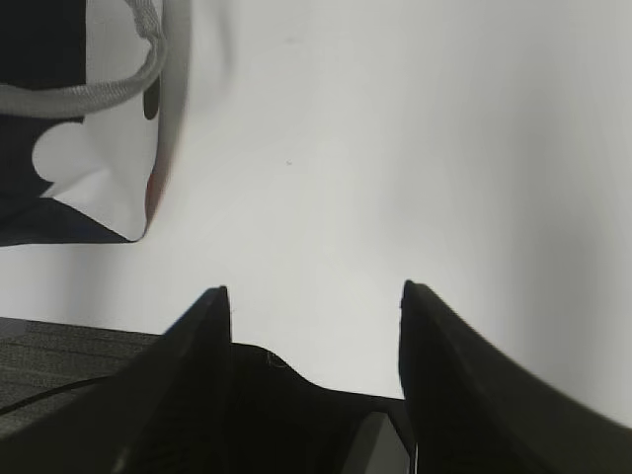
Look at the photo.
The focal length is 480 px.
the grey strap lateral offset from the fingertips: left by 0.122 metres
wrist-cam vertical offset from the tool axis to the grey strap: up by 0.023 metres
the grey strap range from camera: 0.256 metres
